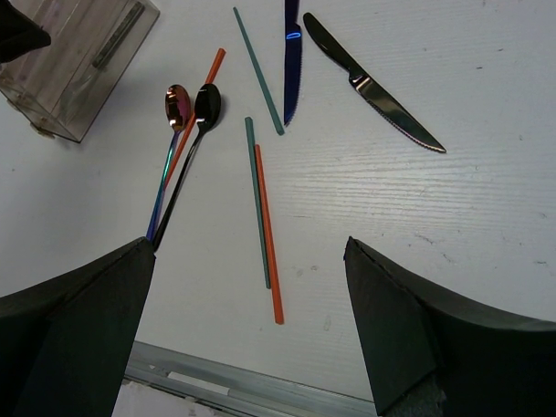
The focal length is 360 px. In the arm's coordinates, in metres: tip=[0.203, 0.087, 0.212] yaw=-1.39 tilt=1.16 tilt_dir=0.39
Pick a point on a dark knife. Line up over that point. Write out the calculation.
Dark knife: pixel (372, 91)
Where the gripper would land: (349, 270)
Offset right in the picture ~ 0.032 m
Offset up in the picture ~ 0.169 m
Picture right, in the arm's axes = (cos(yaw), sin(yaw)) = (cos(-1.39), sin(-1.39)) = (0.180, -0.984)
Picture up, in the arm's axes = (-sin(yaw), cos(yaw)) = (0.984, 0.180)
Move = offset right * picture right + offset up * picture up = 0.032 * (0.180, -0.984) + 0.169 * (0.984, 0.180) = (0.172, -0.001) m
Goal = tip + move = (0.203, 0.087) + (0.172, -0.001) = (0.375, 0.086) m
Distance to move = sqrt(0.172**2 + (-0.001)**2) = 0.172 m
Already lined up (within 0.02 m)? 0.172 >= 0.02, so no
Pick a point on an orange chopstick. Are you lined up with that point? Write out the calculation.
Orange chopstick: pixel (277, 301)
Where the gripper would land: (349, 270)
Offset right in the picture ~ -0.070 m
Offset up in the picture ~ -0.029 m
Picture right, in the arm's axes = (cos(yaw), sin(yaw)) = (cos(-1.39), sin(-1.39)) = (0.180, -0.984)
Picture up, in the arm's axes = (-sin(yaw), cos(yaw)) = (0.984, 0.180)
Move = offset right * picture right + offset up * picture up = -0.070 * (0.180, -0.984) + (-0.029) * (0.984, 0.180) = (-0.041, 0.064) m
Goal = tip + move = (0.203, 0.087) + (-0.041, 0.064) = (0.162, 0.151) m
Distance to move = sqrt((-0.041)**2 + 0.064**2) = 0.076 m
Lined up (within 0.02 m)? 0.076 >= 0.02, so no
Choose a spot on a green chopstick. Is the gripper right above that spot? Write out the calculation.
Green chopstick: pixel (275, 116)
Where the gripper would land: (349, 270)
Offset right in the picture ~ -0.071 m
Offset up in the picture ~ 0.164 m
Picture right, in the arm's axes = (cos(yaw), sin(yaw)) = (cos(-1.39), sin(-1.39)) = (0.180, -0.984)
Picture up, in the arm's axes = (-sin(yaw), cos(yaw)) = (0.984, 0.180)
Move = offset right * picture right + offset up * picture up = -0.071 * (0.180, -0.984) + 0.164 * (0.984, 0.180) = (0.149, 0.099) m
Goal = tip + move = (0.203, 0.087) + (0.149, 0.099) = (0.352, 0.186) m
Distance to move = sqrt(0.149**2 + 0.099**2) = 0.179 m
Lined up (within 0.02 m)? 0.179 >= 0.02, so no
